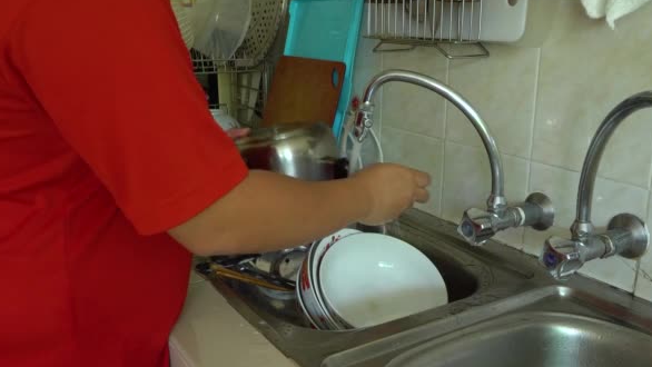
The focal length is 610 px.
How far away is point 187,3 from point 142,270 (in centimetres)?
99

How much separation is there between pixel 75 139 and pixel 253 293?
567 millimetres

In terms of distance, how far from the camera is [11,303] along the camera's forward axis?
0.65 m

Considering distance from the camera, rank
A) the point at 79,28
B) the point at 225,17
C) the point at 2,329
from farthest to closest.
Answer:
the point at 225,17
the point at 2,329
the point at 79,28

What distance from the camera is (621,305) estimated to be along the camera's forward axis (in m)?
0.80

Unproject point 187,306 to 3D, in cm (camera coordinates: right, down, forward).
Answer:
(-19, 17, 86)

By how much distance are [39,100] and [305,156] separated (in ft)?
1.89

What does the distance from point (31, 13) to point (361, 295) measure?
66 cm

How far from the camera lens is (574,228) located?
0.77 metres

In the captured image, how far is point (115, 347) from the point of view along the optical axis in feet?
2.39

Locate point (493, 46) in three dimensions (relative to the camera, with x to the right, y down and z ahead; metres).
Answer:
(0.26, -0.22, 0.96)

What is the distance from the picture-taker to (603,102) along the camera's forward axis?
81 cm

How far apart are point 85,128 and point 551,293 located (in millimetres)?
665

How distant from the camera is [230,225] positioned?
0.55 m

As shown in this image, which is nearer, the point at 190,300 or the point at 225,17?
the point at 190,300

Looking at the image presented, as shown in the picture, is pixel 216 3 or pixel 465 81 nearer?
pixel 465 81

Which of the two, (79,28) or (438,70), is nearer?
(79,28)

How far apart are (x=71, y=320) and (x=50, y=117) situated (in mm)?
259

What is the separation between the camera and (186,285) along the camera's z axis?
2.68 feet

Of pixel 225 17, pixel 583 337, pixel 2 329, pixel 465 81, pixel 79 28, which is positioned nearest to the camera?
pixel 79 28

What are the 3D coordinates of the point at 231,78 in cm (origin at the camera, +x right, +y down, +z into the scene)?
(-27, -30, 173)

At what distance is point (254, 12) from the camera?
159 cm

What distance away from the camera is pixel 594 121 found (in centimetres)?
83
